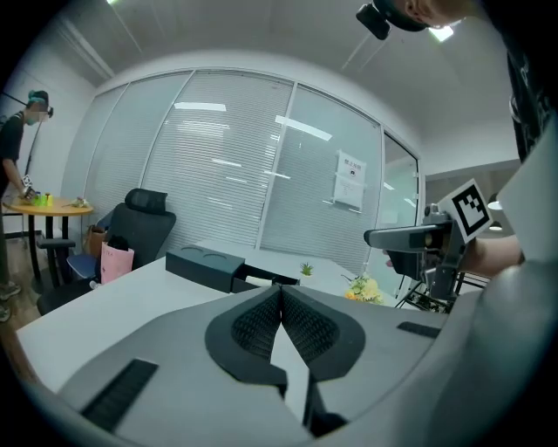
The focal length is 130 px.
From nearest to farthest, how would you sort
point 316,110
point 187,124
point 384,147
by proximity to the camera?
point 187,124 < point 316,110 < point 384,147

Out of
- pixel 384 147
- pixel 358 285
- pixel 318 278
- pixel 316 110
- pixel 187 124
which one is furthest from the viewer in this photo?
pixel 384 147

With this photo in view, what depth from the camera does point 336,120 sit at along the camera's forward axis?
1079 mm

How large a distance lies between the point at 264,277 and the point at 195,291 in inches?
9.54

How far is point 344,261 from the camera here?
3.777ft

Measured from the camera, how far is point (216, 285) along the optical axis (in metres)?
0.354

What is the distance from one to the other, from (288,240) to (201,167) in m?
0.899

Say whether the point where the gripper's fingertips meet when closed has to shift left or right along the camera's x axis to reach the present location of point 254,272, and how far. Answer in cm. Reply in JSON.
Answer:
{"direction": "left", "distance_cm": 10.8}

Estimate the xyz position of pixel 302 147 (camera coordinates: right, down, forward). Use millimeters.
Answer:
(193, -643, 1031)

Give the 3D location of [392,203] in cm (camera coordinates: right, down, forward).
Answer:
(144.6, -24.8, 138.8)

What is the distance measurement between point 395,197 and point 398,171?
0.397m

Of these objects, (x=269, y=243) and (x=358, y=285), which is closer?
(x=358, y=285)

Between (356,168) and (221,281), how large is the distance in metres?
1.383

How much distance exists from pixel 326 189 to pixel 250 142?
742 millimetres

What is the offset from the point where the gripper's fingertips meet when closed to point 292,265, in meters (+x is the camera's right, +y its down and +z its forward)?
(0.064, 0.199, 0.645)

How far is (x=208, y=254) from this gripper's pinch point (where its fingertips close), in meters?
0.437

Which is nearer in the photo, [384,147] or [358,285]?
[358,285]

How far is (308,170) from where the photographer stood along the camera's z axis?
3.438ft

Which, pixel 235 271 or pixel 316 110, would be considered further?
pixel 316 110

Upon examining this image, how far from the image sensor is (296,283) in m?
0.441

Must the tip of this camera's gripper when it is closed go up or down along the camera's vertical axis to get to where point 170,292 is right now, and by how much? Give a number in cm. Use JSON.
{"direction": "down", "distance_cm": 13.3}

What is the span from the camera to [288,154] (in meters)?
1.012

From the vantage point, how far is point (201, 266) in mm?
353

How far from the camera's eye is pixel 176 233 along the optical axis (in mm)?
886

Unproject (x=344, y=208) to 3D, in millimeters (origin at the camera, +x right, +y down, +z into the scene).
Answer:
(585, -135, 1124)

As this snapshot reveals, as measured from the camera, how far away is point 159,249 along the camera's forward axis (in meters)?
0.659

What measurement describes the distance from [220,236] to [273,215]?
1.439 ft
